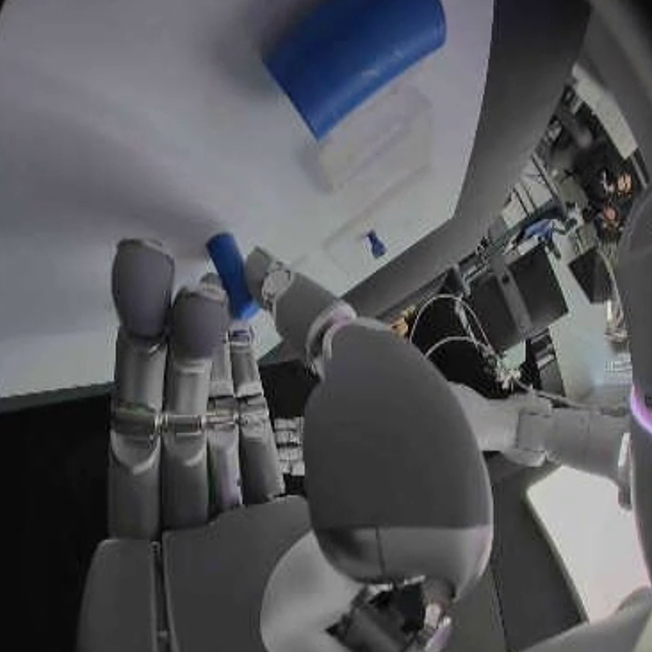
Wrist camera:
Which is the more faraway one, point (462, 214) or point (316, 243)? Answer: Point (462, 214)
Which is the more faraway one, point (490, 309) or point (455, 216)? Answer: Point (490, 309)
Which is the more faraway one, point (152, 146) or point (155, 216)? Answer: Point (155, 216)
